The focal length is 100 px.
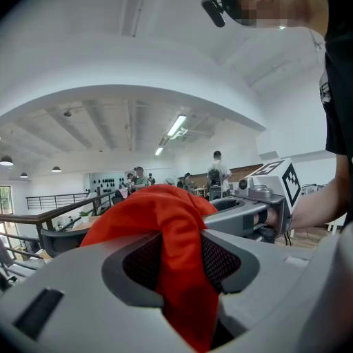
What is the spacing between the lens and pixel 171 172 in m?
6.110

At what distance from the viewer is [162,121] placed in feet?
12.427

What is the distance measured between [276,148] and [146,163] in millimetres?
5642

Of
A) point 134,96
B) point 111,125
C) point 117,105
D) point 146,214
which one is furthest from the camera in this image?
point 111,125

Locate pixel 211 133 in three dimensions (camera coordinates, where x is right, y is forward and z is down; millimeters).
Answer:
(1349, 3788, -1695)

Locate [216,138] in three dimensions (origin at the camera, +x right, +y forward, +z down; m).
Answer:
(1.493, 3.678, -1.435)

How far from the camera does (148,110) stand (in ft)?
10.135

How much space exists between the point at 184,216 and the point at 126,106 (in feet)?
11.230

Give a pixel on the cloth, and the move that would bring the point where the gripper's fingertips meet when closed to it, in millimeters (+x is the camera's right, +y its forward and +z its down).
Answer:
(161, 214), offset (-29, -5, -16)

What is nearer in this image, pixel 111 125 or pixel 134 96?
pixel 134 96

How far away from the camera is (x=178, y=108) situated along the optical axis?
2.964 m

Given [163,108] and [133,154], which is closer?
[163,108]

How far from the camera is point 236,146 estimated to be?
2.889m

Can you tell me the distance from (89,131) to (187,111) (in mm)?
4426

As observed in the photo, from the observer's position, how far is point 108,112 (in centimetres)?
293.0

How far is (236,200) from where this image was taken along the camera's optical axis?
0.161m

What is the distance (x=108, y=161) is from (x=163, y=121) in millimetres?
3943

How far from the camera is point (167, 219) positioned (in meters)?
0.102
